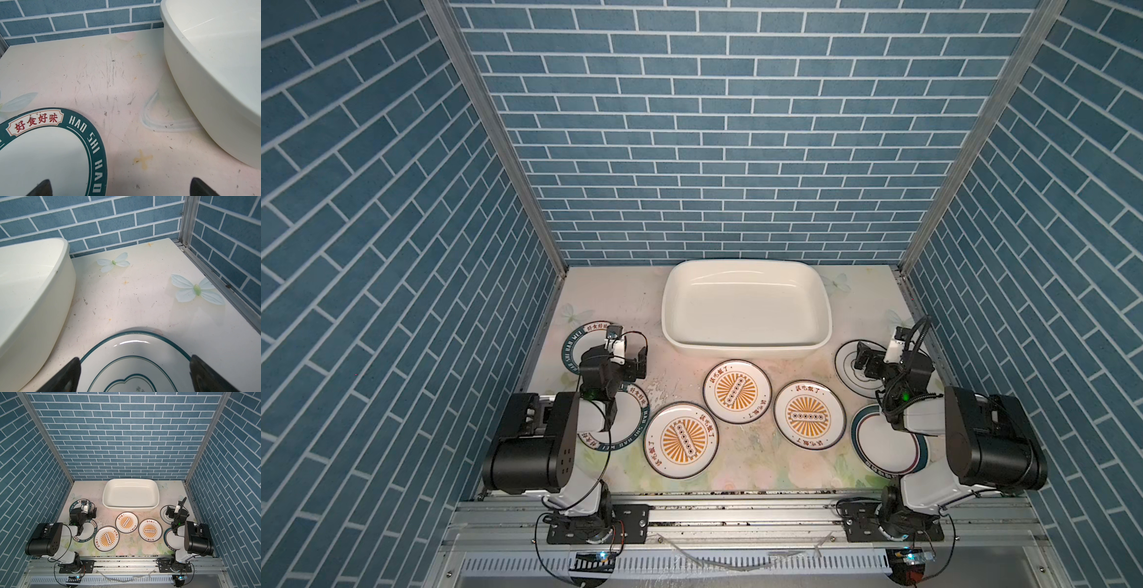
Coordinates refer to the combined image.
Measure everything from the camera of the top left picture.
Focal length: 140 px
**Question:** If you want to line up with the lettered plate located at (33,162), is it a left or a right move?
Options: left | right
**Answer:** left

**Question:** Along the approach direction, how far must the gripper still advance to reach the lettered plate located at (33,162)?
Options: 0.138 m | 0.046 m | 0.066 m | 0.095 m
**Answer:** 0.066 m

